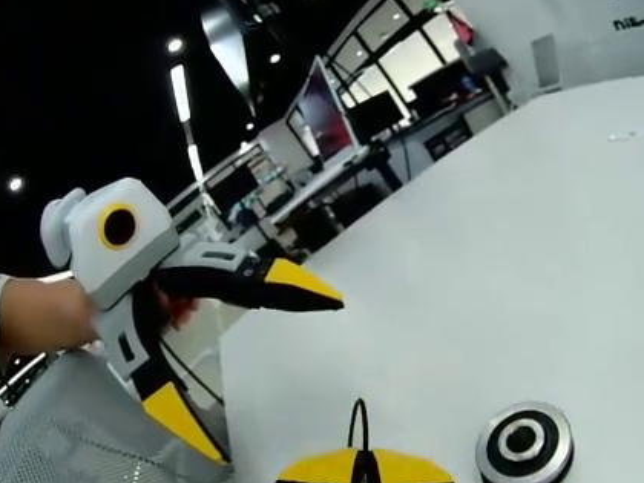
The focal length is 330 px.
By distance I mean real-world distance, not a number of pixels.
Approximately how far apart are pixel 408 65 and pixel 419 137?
1.884 meters

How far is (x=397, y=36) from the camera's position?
292.8 centimetres

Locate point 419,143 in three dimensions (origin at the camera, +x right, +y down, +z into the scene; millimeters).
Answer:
(552, -591, 1789)

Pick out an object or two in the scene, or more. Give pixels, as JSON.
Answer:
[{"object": "thin black ring", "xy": [359, 417]}]

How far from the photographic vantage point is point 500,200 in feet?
1.118

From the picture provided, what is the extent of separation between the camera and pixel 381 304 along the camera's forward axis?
303 mm

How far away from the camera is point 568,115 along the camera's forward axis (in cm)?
49.1

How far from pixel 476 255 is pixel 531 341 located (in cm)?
12.9

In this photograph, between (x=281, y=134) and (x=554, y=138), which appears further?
(x=281, y=134)

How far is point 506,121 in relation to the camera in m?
0.720

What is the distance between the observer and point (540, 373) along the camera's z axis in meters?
0.131

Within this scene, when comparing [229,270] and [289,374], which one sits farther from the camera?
[289,374]

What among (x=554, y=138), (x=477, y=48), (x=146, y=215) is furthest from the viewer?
(x=477, y=48)

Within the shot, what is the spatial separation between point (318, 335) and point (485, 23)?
2.346 metres

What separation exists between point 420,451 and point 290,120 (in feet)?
16.133

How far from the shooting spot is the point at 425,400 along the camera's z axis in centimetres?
16.8

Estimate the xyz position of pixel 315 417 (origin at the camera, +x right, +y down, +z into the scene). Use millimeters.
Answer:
(-8, 129, 215)

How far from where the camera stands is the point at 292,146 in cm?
469.9
